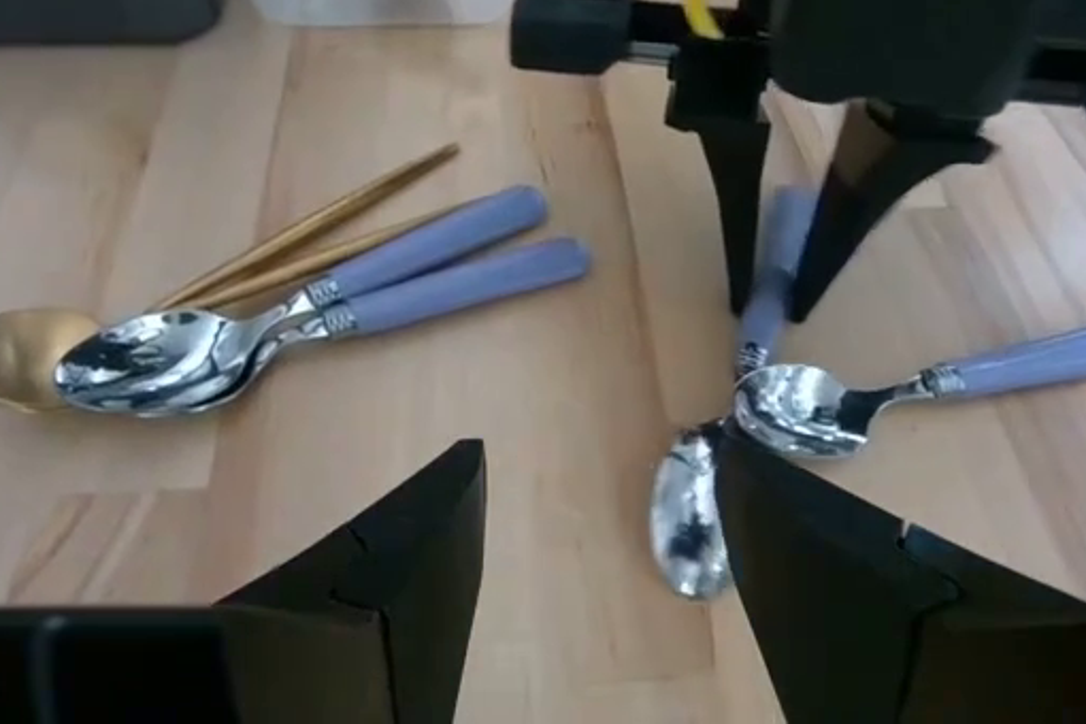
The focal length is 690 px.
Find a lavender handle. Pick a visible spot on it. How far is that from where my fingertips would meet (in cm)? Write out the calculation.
Where the fingertips would meet: at (614, 462), depth ≈ 10.9 cm
Lavender handle: at (544, 265), depth ≈ 24.2 cm
Ahead = object depth - fingertip depth = 24.2 - 10.9 = 13.3 cm
Right of the fingertips ≈ -1.2 cm
Down from the fingertips ≈ -4.7 cm
Straight-line distance = √(ahead² + right² + down²) = √(13.3² + (-1.2)² + (-4.7)²) = 14.2 cm
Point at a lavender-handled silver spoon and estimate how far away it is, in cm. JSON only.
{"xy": [799, 414], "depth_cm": 21.0}
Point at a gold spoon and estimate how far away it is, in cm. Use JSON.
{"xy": [9, 350], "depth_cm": 20.0}
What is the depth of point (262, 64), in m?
0.299
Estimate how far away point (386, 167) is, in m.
0.271
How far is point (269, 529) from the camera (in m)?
0.193
